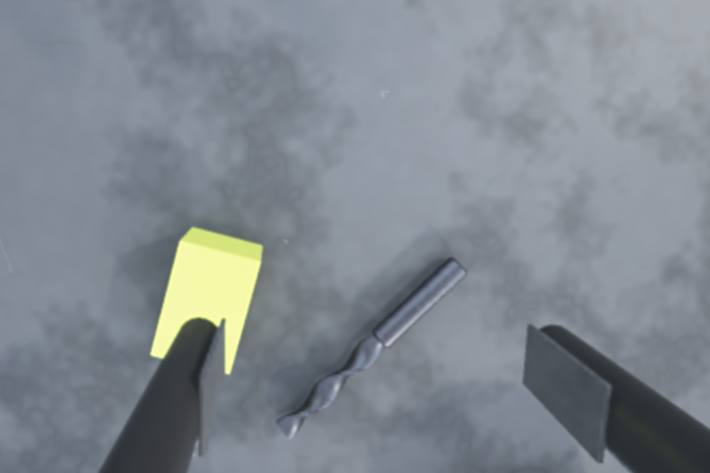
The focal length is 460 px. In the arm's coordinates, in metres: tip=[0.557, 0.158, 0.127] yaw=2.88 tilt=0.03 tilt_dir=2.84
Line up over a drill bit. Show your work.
Drill bit: pixel (378, 341)
Where the gripper would land: (346, 286)
Error right in the picture ≈ 0.011 m
Error up in the picture ≈ -0.018 m
Picture right, in the arm's axes = (cos(yaw), sin(yaw)) = (cos(2.88), sin(2.88)) = (-0.966, 0.259)
Picture up, in the arm's axes = (-sin(yaw), cos(yaw)) = (-0.259, -0.966)
Move = error right · picture right + error up · picture up = 0.011 · (-0.966, 0.259) + (-0.018) · (-0.259, -0.966) = (-0.006, 0.020) m
Goal = tip + move = (0.557, 0.158) + (-0.006, 0.020) = (0.551, 0.178) m
Distance to move = √((-0.006)² + 0.020²) = 0.021 m
Lined up before moving (within 0.02 m)? 0.021 ≥ 0.02, so no
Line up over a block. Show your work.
Block: pixel (209, 287)
Where the gripper would land: (346, 286)
Error right in the picture ≈ -0.047 m
Error up in the picture ≈ 0.006 m
Picture right, in the arm's axes = (cos(yaw), sin(yaw)) = (cos(2.88), sin(2.88)) = (-0.966, 0.259)
Picture up, in the arm's axes = (-sin(yaw), cos(yaw)) = (-0.259, -0.966)
Move = error right · picture right + error up · picture up = -0.047 · (-0.966, 0.259) + 0.006 · (-0.259, -0.966) = (0.044, -0.018) m
Goal = tip + move = (0.557, 0.158) + (0.044, -0.018) = (0.601, 0.140) m
Distance to move = √(0.044² + (-0.018)²) = 0.048 m
Lined up before moving (within 0.02 m)? 0.048 ≥ 0.02, so no
